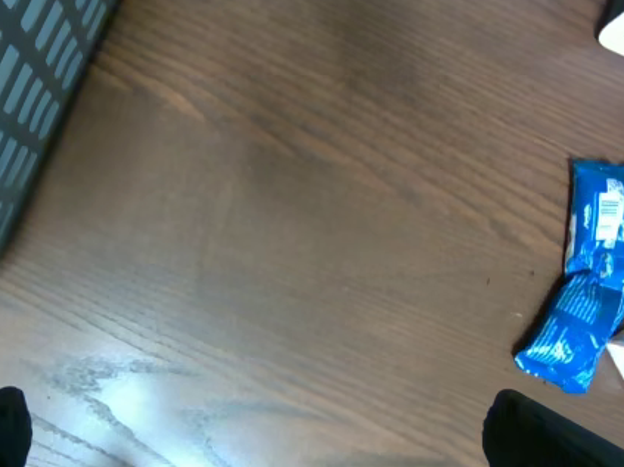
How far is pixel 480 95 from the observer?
0.411 m

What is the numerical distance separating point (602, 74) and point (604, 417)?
0.942ft

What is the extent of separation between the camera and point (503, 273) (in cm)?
40.8

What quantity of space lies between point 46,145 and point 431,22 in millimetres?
314

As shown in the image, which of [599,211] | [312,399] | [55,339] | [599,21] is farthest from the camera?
[599,21]

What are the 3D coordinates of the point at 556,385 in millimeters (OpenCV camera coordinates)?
(193, 122, 402)

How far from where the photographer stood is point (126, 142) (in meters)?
0.347

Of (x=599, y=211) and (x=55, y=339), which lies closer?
(x=55, y=339)

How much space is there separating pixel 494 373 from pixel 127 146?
1.118 ft

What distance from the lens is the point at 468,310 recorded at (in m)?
0.400

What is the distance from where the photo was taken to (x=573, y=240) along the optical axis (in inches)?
16.20

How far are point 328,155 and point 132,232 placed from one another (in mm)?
162

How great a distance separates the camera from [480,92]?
0.411 meters

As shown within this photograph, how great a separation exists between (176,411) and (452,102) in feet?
1.071

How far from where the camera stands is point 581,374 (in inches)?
15.49

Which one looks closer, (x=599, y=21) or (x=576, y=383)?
(x=576, y=383)

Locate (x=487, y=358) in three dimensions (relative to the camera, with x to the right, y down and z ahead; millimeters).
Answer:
(140, 101, 402)

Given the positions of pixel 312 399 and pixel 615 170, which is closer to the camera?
pixel 312 399

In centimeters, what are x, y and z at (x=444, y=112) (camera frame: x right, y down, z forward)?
(10.5, -9.7, 40.4)

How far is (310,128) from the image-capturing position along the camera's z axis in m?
0.379

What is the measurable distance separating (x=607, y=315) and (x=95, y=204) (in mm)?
402

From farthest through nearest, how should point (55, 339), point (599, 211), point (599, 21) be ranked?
point (599, 21) > point (599, 211) > point (55, 339)

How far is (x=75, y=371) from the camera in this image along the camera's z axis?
33.2 centimetres
